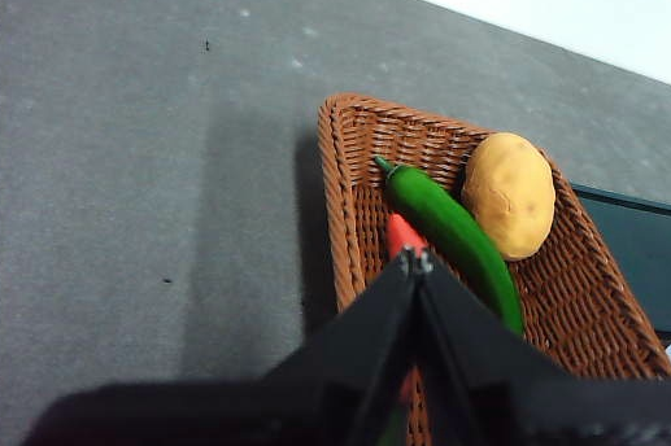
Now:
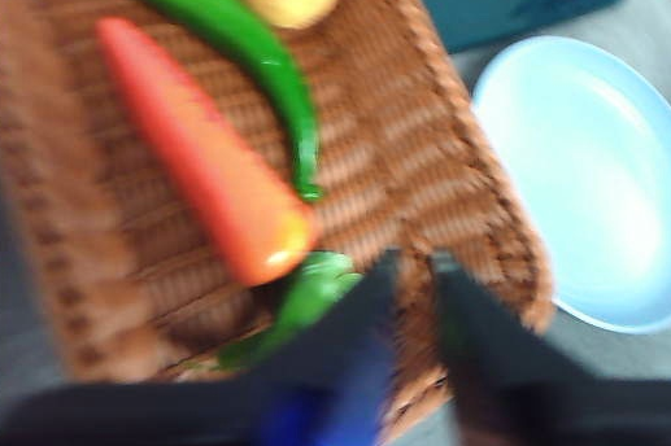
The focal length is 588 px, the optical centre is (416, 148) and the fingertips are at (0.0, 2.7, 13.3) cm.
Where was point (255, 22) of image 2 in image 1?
[487, 242]
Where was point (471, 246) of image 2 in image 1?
out of view
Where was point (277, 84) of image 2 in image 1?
[495, 284]
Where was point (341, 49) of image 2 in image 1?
[542, 287]
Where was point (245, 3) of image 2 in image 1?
[483, 231]
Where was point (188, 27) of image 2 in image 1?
[437, 245]
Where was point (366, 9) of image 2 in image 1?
[567, 257]
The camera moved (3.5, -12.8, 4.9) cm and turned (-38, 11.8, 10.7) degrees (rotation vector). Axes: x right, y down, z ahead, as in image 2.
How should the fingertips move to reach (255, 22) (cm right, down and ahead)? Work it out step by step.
Match in image 1: (487, 242)
Lens distortion: small
With the camera's turn undone = (487, 242) rotated by (38, -11.8, -10.7) degrees = (340, -180)
Parallax in y = -180 - 22 = -202 px
Pixels from centre = -180 - 148 = -328 px
Depth = (focal length * move down - pixels from centre * move ahead) / parallax = (588 * (-12.8) - (-328) * 4.9) / (-202) = (-7526.4 - (-1607.2)) / (-202) = -5919.2 / (-202) = 29.3 cm
Right of the camera = (x - centre x) * depth / focal length = (255 - 416) * 29.3 / 588 = -8.0 cm
Down from the camera = (y - centre y) * depth / focal length = (22 - 148) * 29.3 / 588 = -6.3 cm
From the fingertips = (right, down, depth) - fingertips = (-8.0, -6.3, 29.3) - (0.0, 2.7, 13.3) = (-8.0, -9.0, 16.0) cm
Between the fingers? no
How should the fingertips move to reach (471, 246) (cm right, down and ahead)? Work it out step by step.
Match in image 1: out of view, so can't triangulate
Depth ≈ 29.9 cm
Right of the camera = (x - centre x) * depth / focal length = (471 - 416) * 29.9 / 588 = 2.8 cm
Down from the camera = (y - centre y) * depth / focal length = (246 - 148) * 29.9 / 588 = 5.0 cm
From the fingertips = (right, down, depth) - fingertips = (2.8, 5.0, 29.9) - (0.0, 2.7, 13.3) = (2.8, 2.3, 16.6) cm
Between the fingers? no
